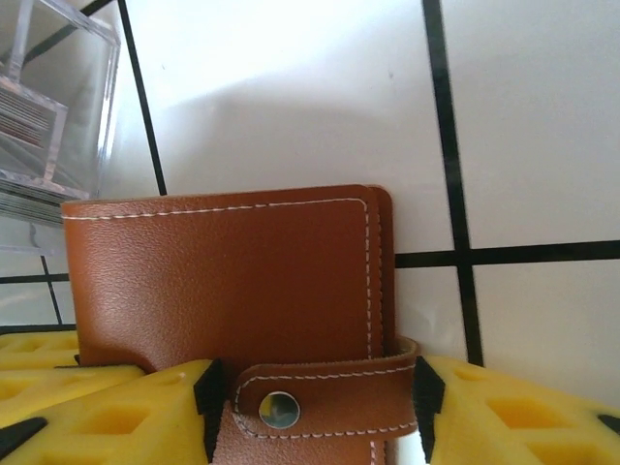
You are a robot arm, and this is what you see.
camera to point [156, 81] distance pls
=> about 12.9 centimetres
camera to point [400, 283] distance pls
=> about 10.1 centimetres
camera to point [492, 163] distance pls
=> about 8.4 centimetres
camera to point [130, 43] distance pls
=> about 13.2 centimetres
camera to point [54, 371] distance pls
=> about 9.1 centimetres
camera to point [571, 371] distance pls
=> about 8.5 centimetres
